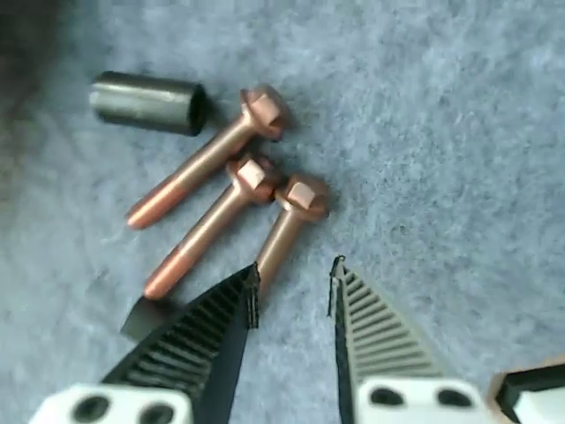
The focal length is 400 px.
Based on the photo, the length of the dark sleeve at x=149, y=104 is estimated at 4 cm.
